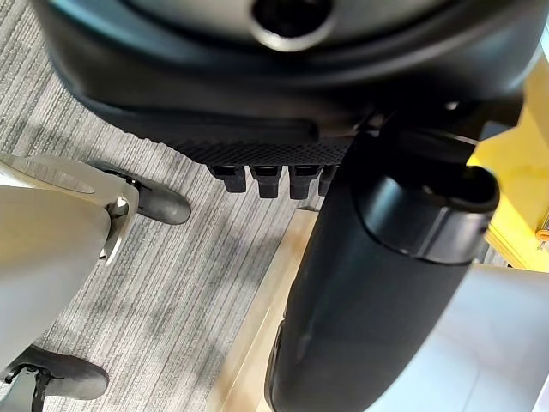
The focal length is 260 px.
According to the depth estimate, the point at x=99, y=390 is 20 in from the camera.
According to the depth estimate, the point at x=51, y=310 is 6 in from the camera.
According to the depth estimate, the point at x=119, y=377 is 21 in from the camera.
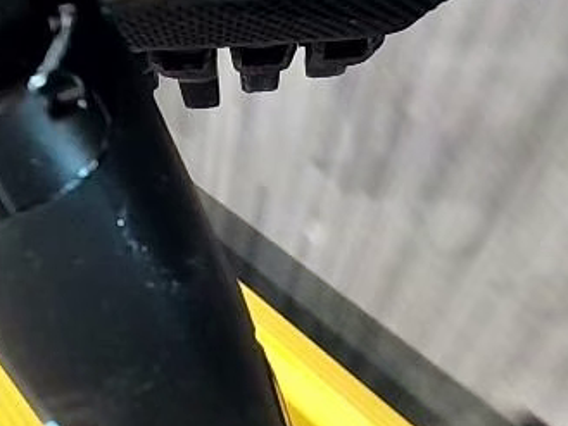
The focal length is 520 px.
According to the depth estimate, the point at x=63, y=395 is 3 in from the camera.
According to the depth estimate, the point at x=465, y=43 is 28 in from the camera.
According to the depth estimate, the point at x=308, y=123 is 36 in from the camera.
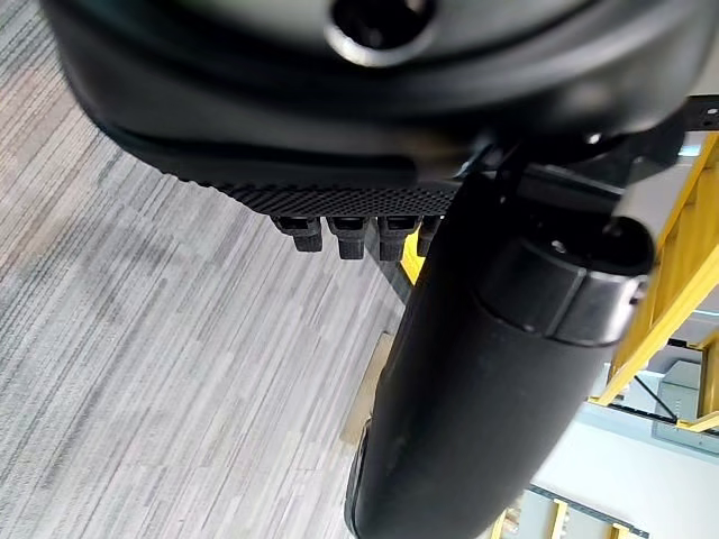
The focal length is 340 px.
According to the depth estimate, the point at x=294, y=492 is 52 in from the camera.
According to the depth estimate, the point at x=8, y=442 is 21 in from the camera.
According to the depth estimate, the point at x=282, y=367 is 43 in from the camera.
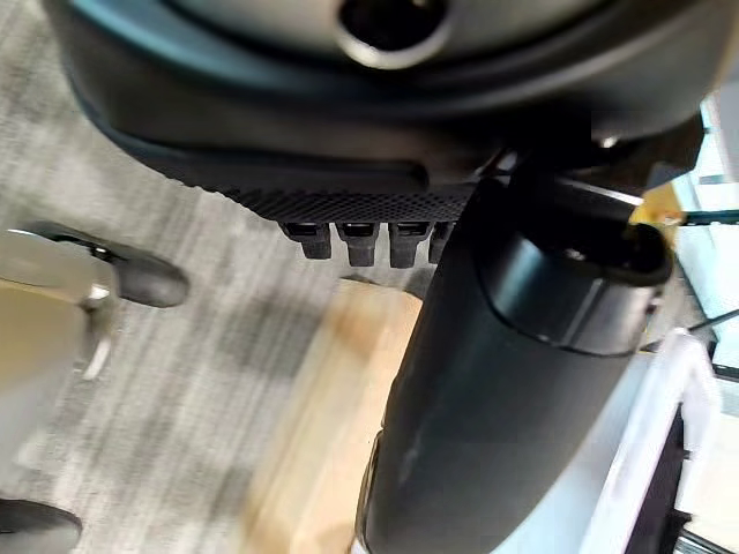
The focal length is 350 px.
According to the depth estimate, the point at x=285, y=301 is 23 in from the camera.
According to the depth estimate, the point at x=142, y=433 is 20 in from the camera.
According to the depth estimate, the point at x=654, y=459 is 12 in from the camera.
